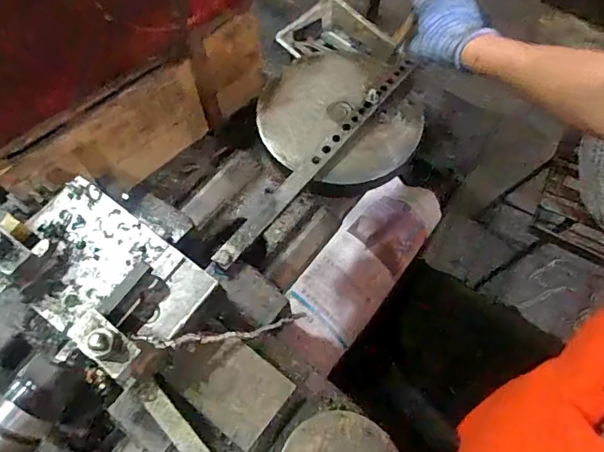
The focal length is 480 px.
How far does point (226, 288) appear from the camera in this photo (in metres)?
0.469

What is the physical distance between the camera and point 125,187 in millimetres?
646

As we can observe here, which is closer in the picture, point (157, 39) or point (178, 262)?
point (178, 262)

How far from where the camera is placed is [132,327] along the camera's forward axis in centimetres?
40.2

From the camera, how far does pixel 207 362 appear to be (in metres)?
0.425

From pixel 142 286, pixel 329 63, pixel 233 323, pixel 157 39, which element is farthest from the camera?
pixel 329 63

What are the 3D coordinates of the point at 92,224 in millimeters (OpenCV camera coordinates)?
(-190, -1, 445)

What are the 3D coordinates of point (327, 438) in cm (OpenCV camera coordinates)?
(2.1, 17.4, 38.7)

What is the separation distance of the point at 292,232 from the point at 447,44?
307 mm

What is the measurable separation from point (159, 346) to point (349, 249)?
281 millimetres

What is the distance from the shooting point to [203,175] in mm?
710

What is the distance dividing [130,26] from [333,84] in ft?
0.761

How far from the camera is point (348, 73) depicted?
594 millimetres

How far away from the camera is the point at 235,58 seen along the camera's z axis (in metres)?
0.651

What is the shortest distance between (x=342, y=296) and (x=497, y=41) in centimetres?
35.3

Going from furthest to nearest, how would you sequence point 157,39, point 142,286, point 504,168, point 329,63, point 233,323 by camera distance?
1. point 504,168
2. point 329,63
3. point 157,39
4. point 233,323
5. point 142,286

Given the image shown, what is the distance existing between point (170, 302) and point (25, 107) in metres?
0.254

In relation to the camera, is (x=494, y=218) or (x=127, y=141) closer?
(x=127, y=141)

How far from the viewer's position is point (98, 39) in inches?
19.57

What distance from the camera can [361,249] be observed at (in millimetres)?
601

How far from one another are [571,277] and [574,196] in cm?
67.9

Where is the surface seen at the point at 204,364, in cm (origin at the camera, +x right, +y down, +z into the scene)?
(-8.6, 12.3, 42.4)

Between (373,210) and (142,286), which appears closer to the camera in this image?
(142,286)
